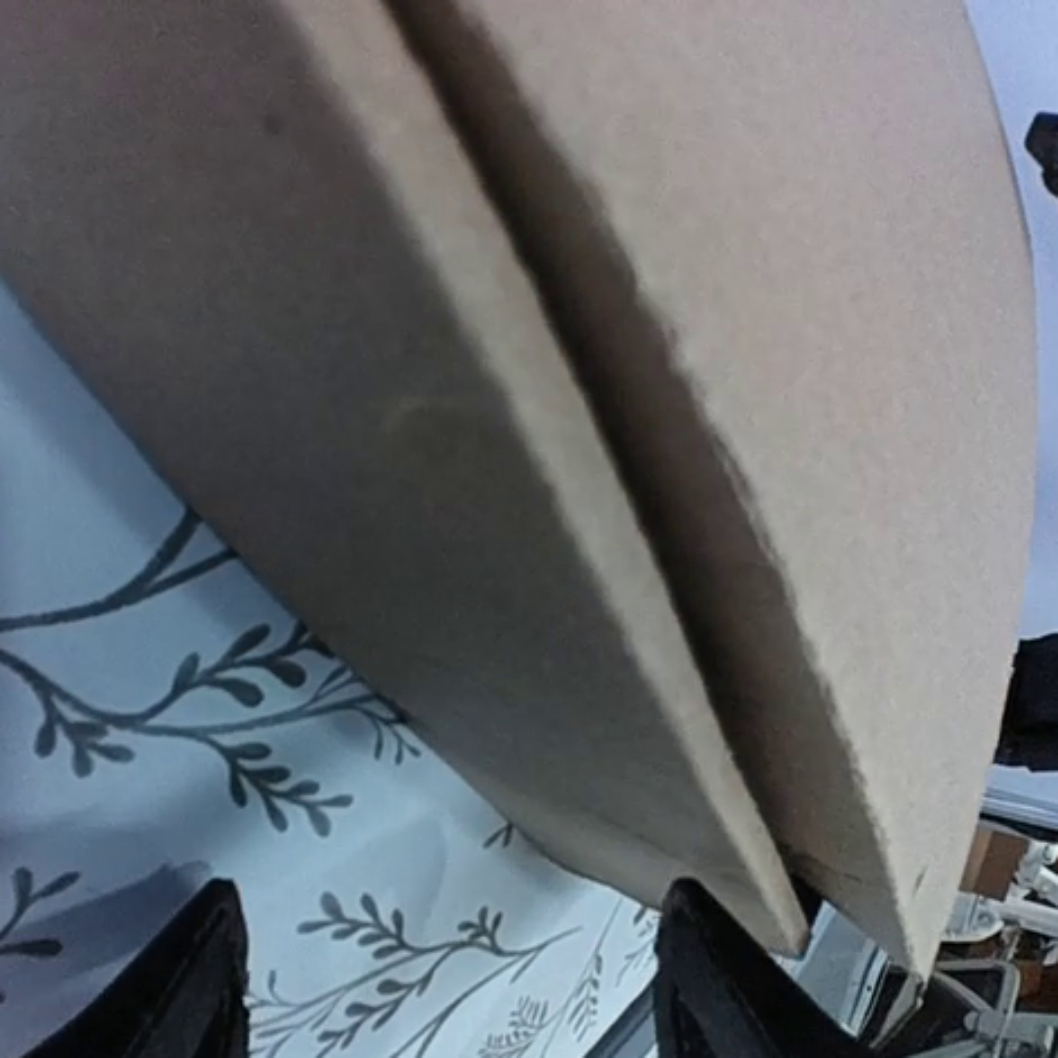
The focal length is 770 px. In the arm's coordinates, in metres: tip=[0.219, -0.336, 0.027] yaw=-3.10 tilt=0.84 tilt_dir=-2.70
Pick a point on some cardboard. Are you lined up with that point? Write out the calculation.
Cardboard: pixel (225, 196)
Where the gripper would land if lowered straight down: (326, 847)
Error right in the picture ≈ -0.041 m
Error up in the picture ≈ 0.077 m
Picture right, in the arm's axes = (cos(yaw), sin(yaw)) = (cos(-3.10), sin(-3.10)) = (-0.999, -0.042)
Picture up, in the arm's axes = (-sin(yaw), cos(yaw)) = (0.042, -0.999)
Move = error right × picture right + error up × picture up = -0.041 × (-0.999, -0.042) + 0.077 × (0.042, -0.999) = (0.044, -0.075) m
New position = tip + move = (0.219, -0.336) + (0.044, -0.075) = (0.263, -0.411) m
Distance to move = √(0.044² + (-0.075)²) = 0.087 m
Lined up (within 0.02 m)? 0.087 ≥ 0.02, so no
